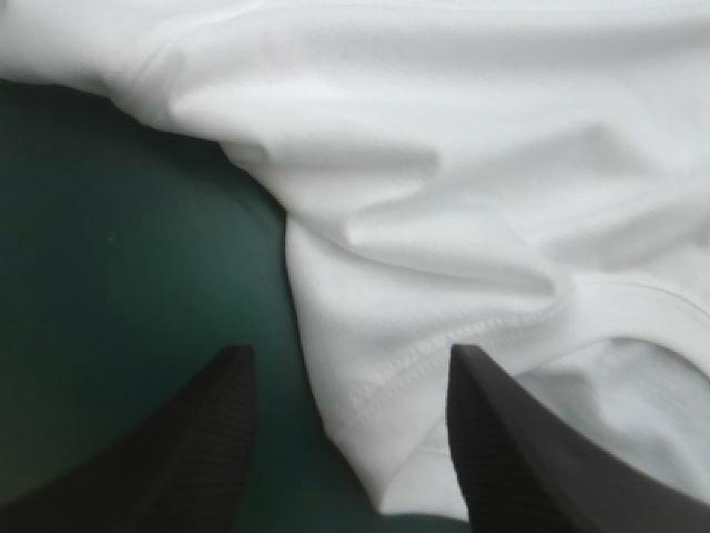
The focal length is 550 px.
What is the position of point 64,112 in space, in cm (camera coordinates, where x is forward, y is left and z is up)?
(17.2, 8.9, 3.9)

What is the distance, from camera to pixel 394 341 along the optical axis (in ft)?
0.558

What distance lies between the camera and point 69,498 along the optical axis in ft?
0.212

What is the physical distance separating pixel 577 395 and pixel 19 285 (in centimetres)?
18.2

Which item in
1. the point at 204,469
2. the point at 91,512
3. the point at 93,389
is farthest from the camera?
the point at 93,389

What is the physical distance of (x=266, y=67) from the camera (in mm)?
171

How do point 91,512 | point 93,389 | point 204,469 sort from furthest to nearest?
point 93,389
point 204,469
point 91,512

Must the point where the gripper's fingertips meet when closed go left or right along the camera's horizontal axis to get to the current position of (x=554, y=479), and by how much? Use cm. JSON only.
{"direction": "right", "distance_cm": 2.4}

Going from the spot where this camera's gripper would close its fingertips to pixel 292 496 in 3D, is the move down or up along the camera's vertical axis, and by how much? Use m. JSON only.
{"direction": "down", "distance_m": 0.046}

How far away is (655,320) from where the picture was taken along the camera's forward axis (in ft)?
0.647

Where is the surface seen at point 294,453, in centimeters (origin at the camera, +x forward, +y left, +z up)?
(16.9, 1.7, -6.6)

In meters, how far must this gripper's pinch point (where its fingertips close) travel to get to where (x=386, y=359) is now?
0.050

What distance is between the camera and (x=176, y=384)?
16.5cm

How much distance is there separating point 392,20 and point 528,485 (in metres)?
0.153

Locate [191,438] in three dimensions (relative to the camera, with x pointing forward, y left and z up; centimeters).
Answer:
(8.0, 2.3, -2.9)

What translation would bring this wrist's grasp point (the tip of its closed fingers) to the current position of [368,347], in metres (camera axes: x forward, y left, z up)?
(0.049, -0.004, -0.002)

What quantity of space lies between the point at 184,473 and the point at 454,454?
0.060 meters

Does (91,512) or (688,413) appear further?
(688,413)

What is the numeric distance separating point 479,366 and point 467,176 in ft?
0.303

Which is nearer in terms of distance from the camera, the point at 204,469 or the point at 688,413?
the point at 204,469

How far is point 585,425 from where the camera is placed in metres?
0.191

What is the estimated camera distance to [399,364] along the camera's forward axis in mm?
170

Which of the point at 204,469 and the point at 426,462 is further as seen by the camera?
the point at 426,462

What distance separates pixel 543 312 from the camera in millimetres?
179

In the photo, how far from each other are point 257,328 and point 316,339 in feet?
0.064

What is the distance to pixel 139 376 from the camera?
0.536ft
